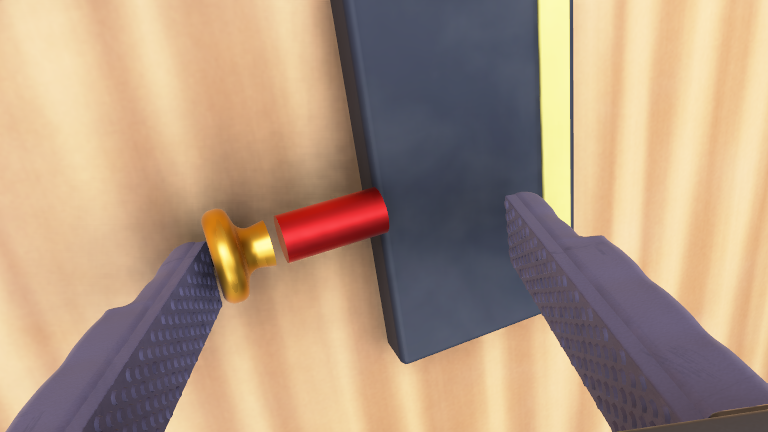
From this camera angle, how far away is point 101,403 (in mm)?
121

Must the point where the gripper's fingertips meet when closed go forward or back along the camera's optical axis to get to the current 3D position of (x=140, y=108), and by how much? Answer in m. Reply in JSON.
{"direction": "back", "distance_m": 0.020}

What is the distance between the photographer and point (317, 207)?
0.649ft

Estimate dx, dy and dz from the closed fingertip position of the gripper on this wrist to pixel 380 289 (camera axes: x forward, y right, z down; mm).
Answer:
(31, 6, 16)

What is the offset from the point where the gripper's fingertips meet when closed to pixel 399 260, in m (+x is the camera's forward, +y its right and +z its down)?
(0.013, 0.013, 0.004)

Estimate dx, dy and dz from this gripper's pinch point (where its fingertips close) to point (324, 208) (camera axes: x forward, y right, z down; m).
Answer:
(-0.010, -0.011, -0.014)

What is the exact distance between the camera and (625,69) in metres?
0.249

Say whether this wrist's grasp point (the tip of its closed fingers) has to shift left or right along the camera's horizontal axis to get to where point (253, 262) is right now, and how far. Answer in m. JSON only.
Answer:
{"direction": "left", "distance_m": 0.032}

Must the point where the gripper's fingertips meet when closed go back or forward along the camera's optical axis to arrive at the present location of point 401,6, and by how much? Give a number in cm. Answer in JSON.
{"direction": "back", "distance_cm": 2.1}

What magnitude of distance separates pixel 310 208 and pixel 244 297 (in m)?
0.034

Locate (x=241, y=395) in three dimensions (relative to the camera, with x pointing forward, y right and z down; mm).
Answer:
(240, -55, 69)

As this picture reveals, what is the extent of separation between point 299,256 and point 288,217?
0.50 inches

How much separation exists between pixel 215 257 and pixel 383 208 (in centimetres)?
5.4

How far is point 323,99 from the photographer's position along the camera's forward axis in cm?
20.8

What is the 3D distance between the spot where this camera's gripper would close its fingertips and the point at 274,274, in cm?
3.8

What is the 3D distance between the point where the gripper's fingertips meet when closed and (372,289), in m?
0.040

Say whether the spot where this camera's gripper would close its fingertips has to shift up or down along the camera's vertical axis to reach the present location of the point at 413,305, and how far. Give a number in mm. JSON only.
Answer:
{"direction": "down", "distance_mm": 21}

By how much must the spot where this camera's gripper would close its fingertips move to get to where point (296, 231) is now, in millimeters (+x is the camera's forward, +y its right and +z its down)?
(-15, -19, -7)

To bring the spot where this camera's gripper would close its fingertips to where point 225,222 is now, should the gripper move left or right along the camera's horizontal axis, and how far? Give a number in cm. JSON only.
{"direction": "left", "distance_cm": 3.9}

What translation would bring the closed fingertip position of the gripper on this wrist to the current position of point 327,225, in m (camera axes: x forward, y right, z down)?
(-0.013, -0.010, -0.009)
